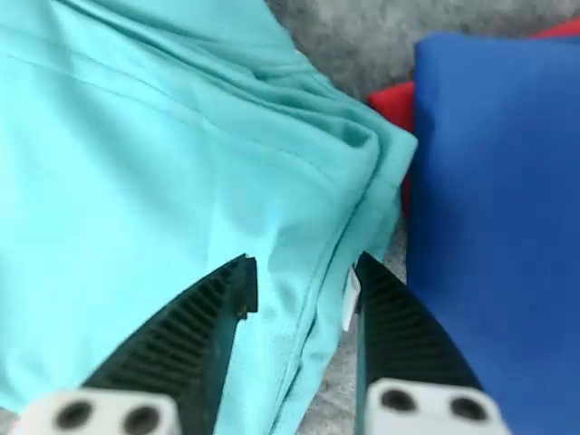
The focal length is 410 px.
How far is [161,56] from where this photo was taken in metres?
0.116

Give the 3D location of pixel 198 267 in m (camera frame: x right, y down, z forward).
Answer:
(-0.029, 0.019, 0.139)

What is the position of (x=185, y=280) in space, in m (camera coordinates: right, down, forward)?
(-0.034, 0.023, 0.140)

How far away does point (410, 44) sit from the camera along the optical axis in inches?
4.81

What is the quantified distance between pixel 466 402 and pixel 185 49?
108 millimetres

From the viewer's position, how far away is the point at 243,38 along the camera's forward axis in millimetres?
116

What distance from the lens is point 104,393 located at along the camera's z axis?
77 millimetres

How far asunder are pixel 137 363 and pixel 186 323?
1.5 cm

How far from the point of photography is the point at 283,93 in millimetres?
115

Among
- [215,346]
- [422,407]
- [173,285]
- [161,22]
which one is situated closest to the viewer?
[422,407]

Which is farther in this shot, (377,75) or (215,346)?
(377,75)

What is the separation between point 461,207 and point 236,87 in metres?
0.072

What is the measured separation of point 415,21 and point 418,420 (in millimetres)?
105

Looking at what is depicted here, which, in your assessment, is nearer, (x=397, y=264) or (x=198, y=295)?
(x=198, y=295)

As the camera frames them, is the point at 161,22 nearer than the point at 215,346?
No

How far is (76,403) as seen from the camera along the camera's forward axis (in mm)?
75

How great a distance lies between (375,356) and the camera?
8.7cm

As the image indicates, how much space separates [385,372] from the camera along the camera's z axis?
83mm

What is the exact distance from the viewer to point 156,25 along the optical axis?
0.117 metres

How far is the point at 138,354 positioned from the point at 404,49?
10.9 cm

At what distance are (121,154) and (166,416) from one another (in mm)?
84

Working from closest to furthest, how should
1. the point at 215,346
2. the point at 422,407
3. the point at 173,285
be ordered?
1. the point at 422,407
2. the point at 215,346
3. the point at 173,285

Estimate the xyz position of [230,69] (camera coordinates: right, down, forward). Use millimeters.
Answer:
(-15, -40, 115)
